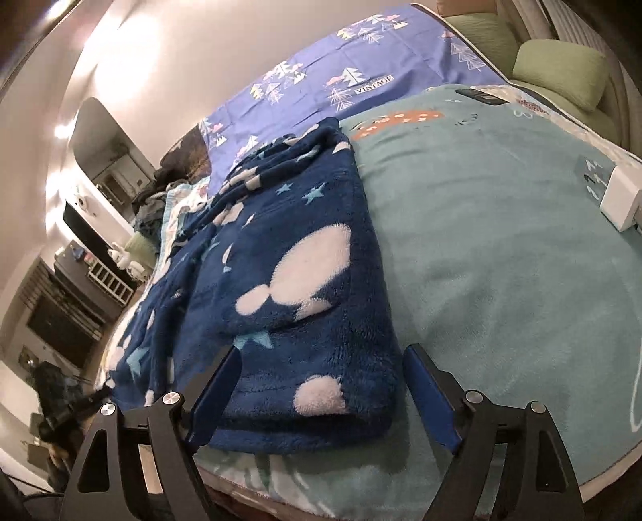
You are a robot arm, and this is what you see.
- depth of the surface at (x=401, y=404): 3.9 in
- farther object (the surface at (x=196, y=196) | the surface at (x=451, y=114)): the surface at (x=196, y=196)
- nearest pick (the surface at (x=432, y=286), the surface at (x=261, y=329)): the surface at (x=432, y=286)
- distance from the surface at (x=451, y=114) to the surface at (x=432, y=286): 13.1 in
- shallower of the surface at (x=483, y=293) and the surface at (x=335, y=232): the surface at (x=483, y=293)
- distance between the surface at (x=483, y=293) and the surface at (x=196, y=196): 58.0 in
